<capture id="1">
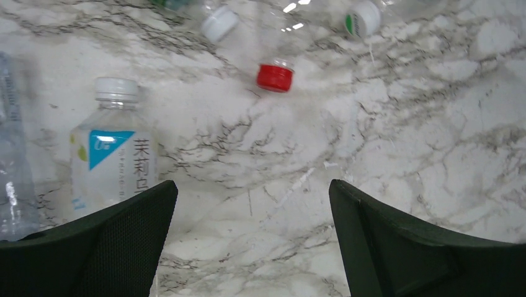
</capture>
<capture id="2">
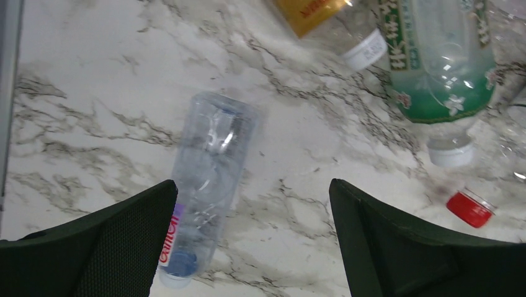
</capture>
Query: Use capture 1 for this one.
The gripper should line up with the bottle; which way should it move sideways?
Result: Left.
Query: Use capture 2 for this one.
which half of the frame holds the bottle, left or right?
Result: Right.
